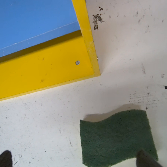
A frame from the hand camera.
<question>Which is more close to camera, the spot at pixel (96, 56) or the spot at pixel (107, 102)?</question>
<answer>It's the spot at pixel (96, 56).</answer>
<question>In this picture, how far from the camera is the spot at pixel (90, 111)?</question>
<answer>About 0.246 meters from the camera.</answer>
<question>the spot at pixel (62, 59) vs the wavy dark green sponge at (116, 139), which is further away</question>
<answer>That's the spot at pixel (62, 59).</answer>
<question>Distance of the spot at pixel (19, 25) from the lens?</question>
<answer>It's 0.158 meters away.</answer>
